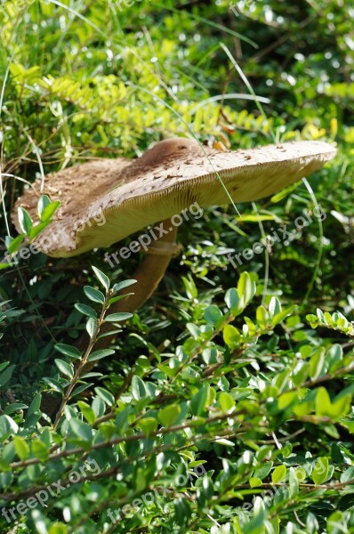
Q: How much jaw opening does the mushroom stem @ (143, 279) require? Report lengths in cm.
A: About 1.4 cm
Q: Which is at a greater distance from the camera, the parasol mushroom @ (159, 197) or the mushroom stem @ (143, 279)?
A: The mushroom stem
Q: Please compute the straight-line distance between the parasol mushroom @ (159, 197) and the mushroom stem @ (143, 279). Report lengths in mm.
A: About 83 mm
